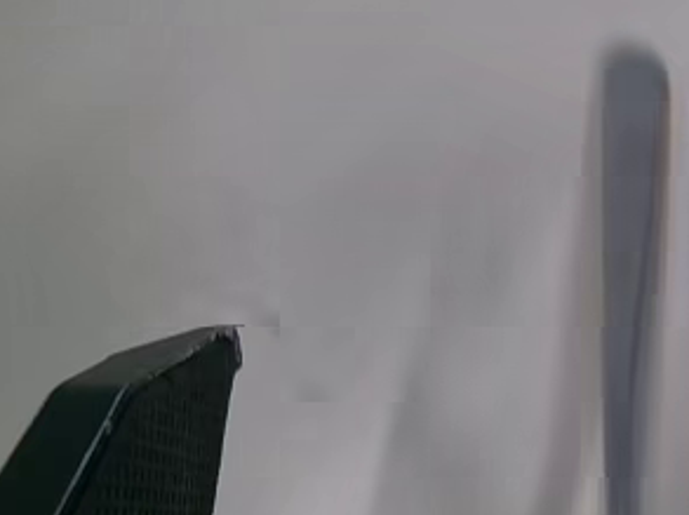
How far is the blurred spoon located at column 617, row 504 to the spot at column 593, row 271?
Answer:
Somewhere around 4.5cm.
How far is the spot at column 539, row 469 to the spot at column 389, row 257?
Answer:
Somewhere around 4.7cm.
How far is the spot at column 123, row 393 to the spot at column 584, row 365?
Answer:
Somewhere around 10.8cm.
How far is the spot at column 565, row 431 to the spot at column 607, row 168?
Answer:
Somewhere around 5.7cm.
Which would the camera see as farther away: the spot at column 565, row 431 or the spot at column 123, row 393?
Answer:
The spot at column 565, row 431 is the farther one.
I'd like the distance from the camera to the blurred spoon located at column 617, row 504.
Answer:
Estimated at 15.1cm.
